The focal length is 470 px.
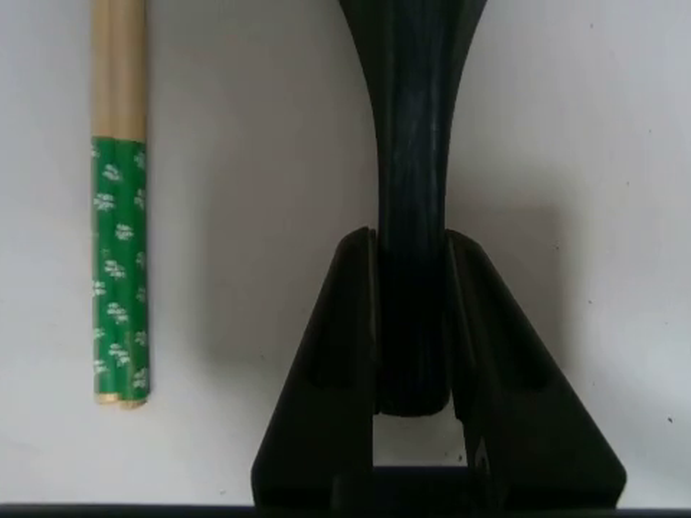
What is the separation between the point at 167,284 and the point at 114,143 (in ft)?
0.139

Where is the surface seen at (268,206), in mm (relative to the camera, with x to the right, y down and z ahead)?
(-22, -15, 139)

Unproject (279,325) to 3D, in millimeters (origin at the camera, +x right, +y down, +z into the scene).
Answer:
(-19, 20, 142)

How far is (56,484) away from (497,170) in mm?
164

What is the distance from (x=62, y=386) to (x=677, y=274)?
0.185 m

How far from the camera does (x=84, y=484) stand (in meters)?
0.150

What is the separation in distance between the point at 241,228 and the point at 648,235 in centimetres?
11.7

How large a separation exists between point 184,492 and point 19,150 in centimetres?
11.3

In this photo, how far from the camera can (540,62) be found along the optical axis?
0.416ft

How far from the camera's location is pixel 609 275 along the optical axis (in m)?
0.130

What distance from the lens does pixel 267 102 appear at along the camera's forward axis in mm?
136

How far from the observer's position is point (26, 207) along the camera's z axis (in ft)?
0.470

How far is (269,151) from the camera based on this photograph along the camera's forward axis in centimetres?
13.8

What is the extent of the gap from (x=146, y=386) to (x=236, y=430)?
0.030 meters

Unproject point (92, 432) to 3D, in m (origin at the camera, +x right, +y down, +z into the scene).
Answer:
(-0.077, 0.053, 0.148)

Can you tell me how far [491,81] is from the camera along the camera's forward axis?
129 millimetres

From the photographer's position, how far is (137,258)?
0.138 metres

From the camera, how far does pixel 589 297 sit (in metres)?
0.132
